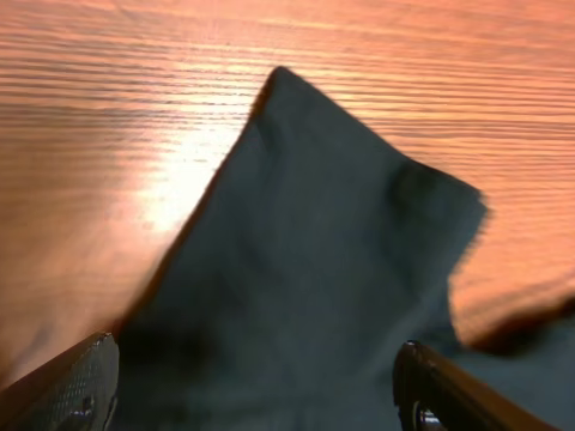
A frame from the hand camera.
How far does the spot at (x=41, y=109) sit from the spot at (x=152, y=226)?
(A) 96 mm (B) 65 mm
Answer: B
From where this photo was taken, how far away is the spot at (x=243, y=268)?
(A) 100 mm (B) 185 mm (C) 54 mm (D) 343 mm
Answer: B
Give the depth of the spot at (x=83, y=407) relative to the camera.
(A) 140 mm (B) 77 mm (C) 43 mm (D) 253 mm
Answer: B
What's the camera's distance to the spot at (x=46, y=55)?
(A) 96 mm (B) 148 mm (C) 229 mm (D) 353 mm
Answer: B
